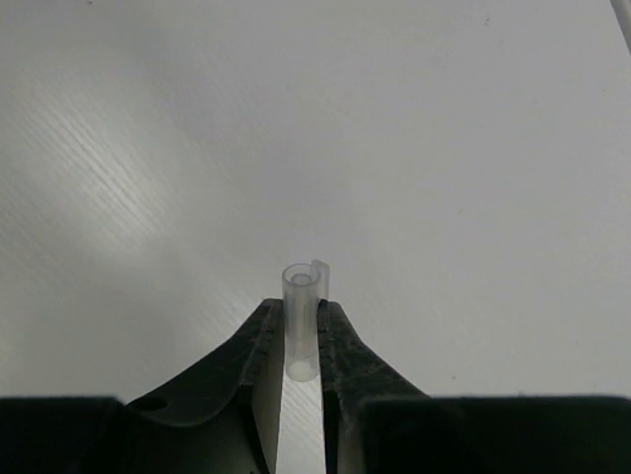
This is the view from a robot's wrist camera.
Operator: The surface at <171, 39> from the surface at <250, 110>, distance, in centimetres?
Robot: 5.6
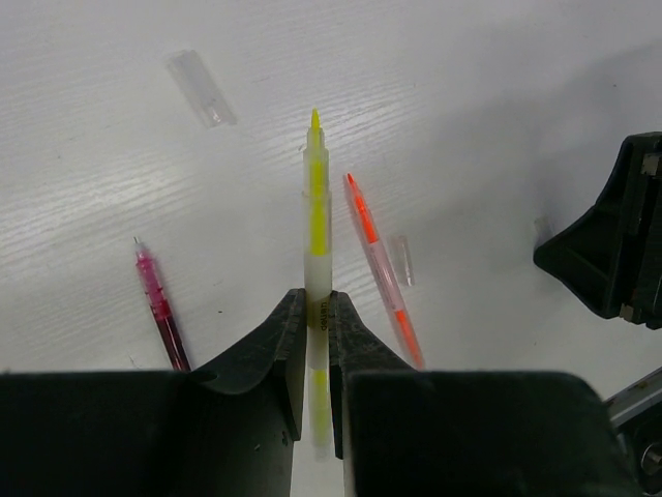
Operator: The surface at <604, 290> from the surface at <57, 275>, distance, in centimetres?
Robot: 30.4
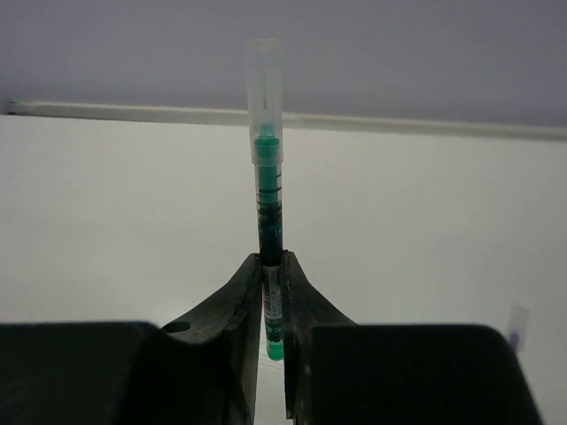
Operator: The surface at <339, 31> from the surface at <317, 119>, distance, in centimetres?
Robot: 14.7
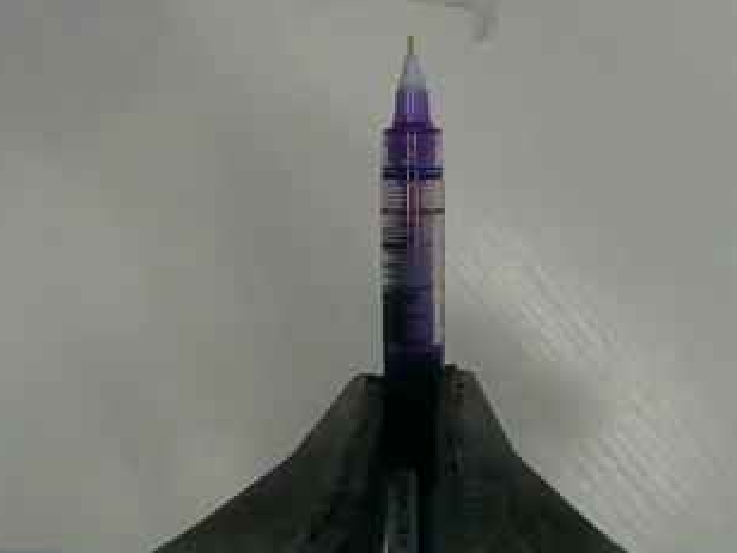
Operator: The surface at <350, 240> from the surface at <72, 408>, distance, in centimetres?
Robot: 11.7
